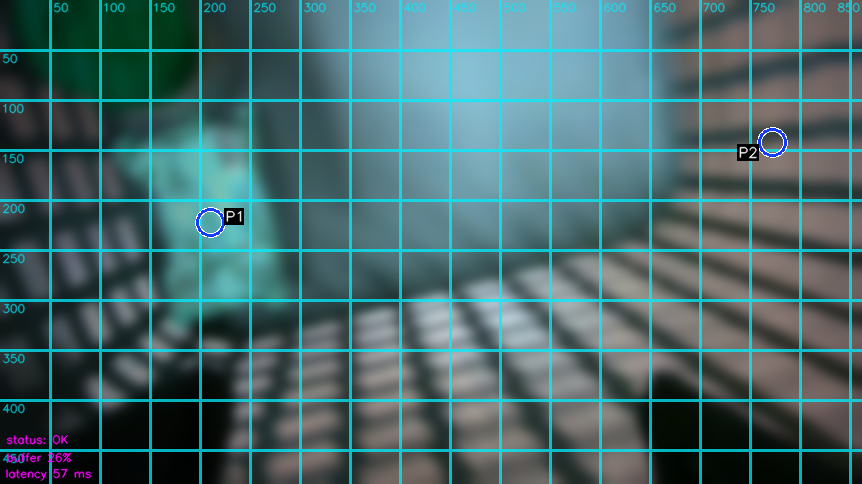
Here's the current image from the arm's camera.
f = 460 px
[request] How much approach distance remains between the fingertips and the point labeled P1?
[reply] 7in along the approach axis.
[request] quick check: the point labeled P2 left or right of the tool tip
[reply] Pretty sure it's right.
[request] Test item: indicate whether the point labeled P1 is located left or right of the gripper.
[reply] The answer is left.
